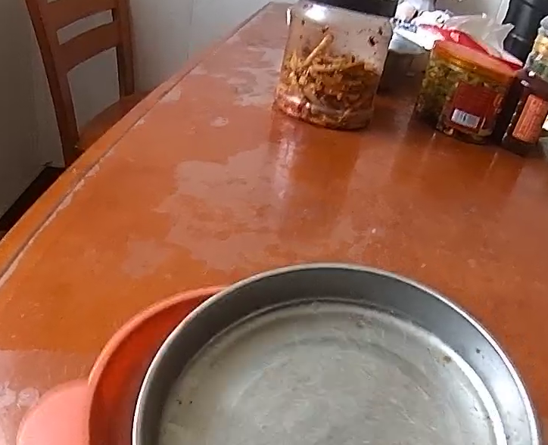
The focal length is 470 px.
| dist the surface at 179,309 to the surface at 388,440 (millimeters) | 94 |
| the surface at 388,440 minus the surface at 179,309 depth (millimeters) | -37 |
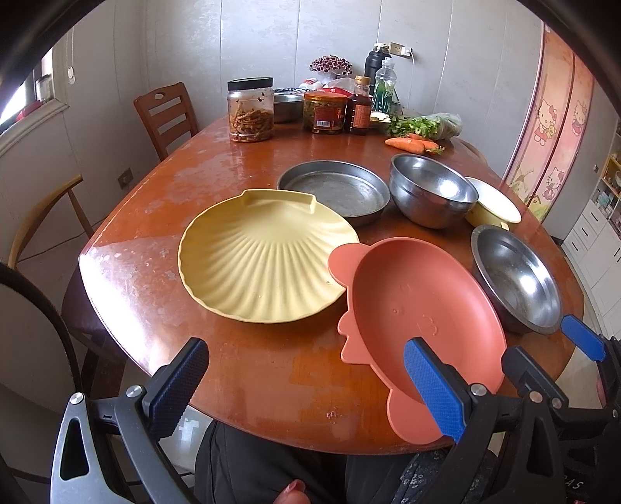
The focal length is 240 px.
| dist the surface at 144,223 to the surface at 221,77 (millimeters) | 1181 |
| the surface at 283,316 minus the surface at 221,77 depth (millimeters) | -721 |
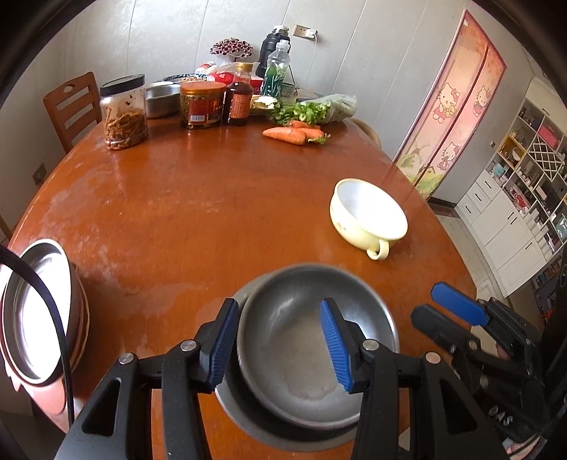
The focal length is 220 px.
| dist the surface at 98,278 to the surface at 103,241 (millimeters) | 51 |
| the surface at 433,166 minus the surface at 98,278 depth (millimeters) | 1468 |
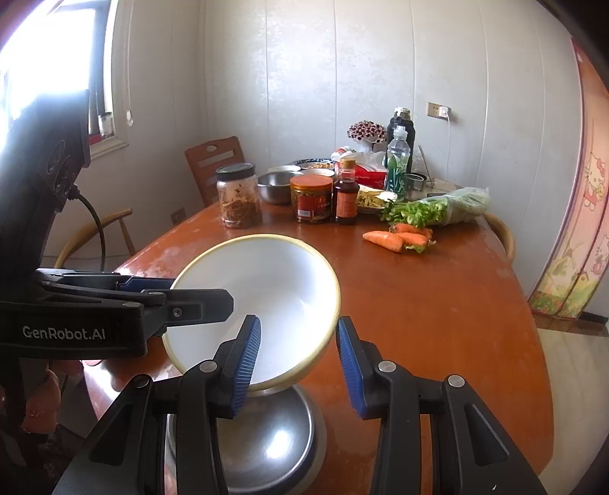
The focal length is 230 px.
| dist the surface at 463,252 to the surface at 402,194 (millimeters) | 285 |
